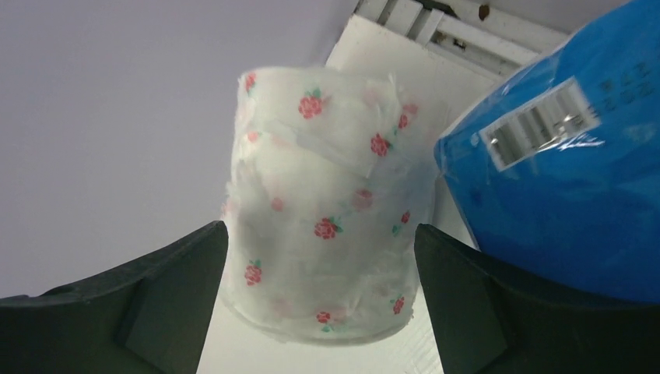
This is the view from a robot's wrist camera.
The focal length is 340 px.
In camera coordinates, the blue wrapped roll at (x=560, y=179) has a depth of 8.1 centimetres.
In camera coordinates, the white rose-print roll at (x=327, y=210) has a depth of 13.5 centimetres.
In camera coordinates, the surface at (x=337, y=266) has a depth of 14.0 centimetres.
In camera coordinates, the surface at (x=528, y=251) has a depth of 9.0 centimetres.
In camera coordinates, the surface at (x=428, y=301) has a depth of 13.1 centimetres.
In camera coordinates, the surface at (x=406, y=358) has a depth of 22.0 centimetres.
